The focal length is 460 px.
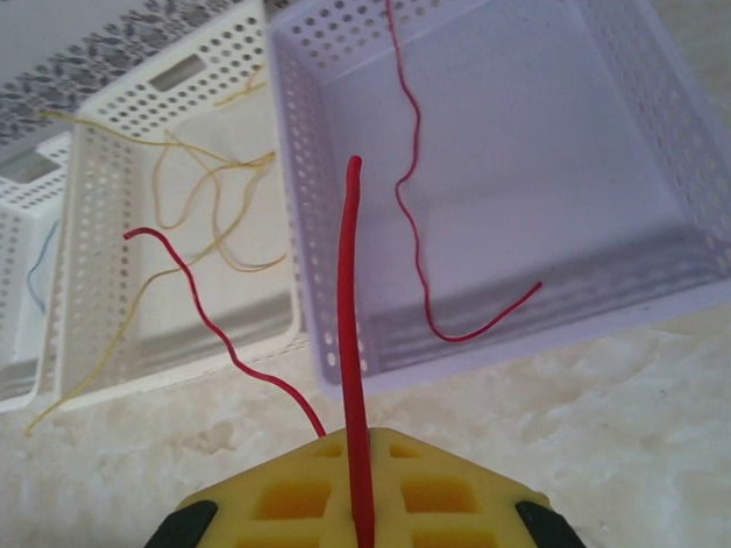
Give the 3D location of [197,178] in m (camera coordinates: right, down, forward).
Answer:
(-0.187, -0.106, 0.510)

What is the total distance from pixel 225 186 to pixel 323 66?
0.159 metres

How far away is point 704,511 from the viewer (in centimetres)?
25.4

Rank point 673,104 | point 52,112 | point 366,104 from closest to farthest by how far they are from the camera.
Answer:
point 673,104 → point 366,104 → point 52,112

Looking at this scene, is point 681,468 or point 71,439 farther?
point 71,439

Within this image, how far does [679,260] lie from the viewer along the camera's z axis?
11.46 inches

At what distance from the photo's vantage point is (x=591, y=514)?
27.6 cm

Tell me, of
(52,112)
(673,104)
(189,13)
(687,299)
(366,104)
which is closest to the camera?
(687,299)

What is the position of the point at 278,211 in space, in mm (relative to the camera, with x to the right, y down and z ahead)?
(-84, -61, 445)

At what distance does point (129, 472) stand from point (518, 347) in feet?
1.306

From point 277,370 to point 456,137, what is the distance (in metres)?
0.251

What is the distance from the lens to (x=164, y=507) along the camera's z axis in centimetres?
41.1

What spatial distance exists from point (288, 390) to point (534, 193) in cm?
25.4

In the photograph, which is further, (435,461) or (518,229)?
(518,229)

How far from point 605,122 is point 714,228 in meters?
0.117

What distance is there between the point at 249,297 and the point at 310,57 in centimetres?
23.5

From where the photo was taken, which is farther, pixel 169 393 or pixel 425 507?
pixel 169 393

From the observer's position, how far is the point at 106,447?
0.461 meters

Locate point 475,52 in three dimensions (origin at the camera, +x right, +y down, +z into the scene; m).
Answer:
(0.096, -0.193, 0.399)

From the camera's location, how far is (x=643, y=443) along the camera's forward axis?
10.82 inches

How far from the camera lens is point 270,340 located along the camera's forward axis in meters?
0.311

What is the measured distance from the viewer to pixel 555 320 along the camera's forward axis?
0.314m

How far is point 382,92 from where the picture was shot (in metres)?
0.430
